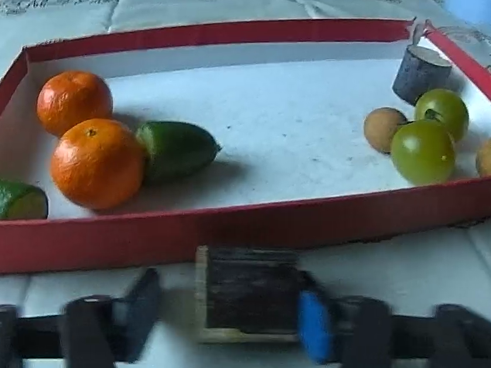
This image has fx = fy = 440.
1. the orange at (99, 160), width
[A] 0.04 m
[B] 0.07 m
A
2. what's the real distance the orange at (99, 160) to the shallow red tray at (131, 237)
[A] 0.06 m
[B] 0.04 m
B
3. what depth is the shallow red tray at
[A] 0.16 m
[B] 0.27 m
A
